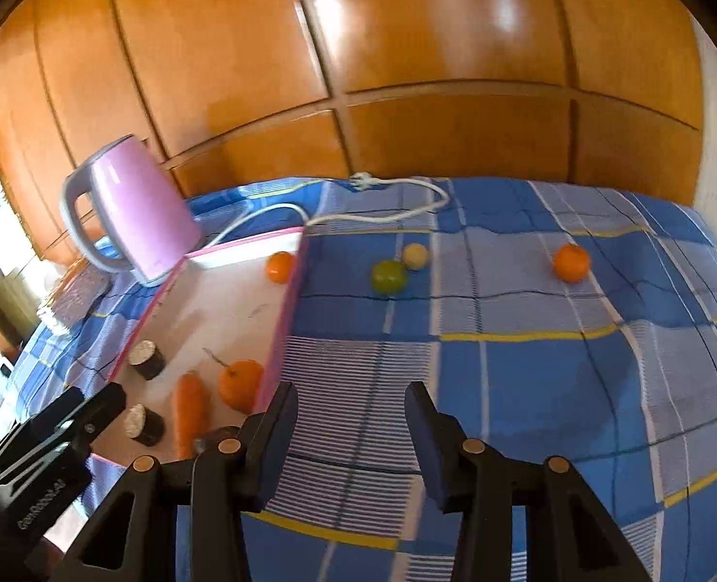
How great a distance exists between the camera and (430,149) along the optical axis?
0.436m

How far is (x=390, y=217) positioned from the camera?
0.369m

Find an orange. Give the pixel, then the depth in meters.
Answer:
[571, 260], 0.225 meters

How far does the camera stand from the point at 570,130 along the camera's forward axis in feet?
1.135

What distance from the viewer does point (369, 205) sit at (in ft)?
1.336

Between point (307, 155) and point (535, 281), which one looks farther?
point (307, 155)

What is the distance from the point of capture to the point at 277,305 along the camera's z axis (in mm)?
295

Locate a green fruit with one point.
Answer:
[388,275]

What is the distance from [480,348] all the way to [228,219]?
1.610 ft

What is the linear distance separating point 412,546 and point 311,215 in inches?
16.69

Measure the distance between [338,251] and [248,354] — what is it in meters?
0.157

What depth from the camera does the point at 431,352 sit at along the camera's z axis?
22.1cm

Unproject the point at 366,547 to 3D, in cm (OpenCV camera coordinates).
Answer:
(0.5, 14.0, 11.8)

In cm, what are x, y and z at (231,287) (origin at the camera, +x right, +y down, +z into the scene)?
(-15.2, -0.5, 33.5)

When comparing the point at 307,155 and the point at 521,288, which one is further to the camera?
the point at 307,155

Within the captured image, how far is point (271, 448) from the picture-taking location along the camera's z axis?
0.248 feet

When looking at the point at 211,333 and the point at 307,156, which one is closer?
the point at 211,333

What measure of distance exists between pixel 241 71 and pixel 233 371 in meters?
0.479

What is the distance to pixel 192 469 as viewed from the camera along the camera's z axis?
0.063m
